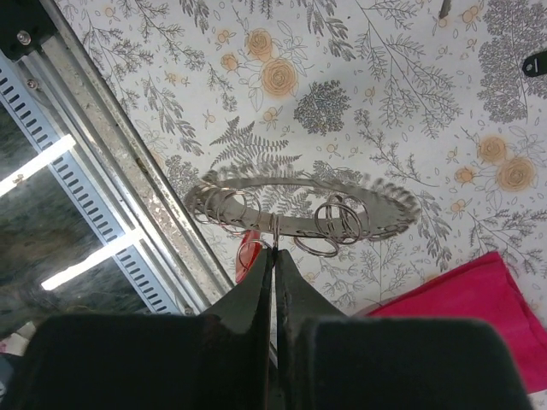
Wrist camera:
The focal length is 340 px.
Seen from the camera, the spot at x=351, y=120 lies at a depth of 376 mm.
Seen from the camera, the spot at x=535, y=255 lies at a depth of 401 mm.
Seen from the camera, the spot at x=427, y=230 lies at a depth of 406 mm.
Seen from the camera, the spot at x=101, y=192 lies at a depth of 437 mm.
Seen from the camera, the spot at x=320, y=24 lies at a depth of 350 mm.
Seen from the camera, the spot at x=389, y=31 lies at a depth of 345 mm.
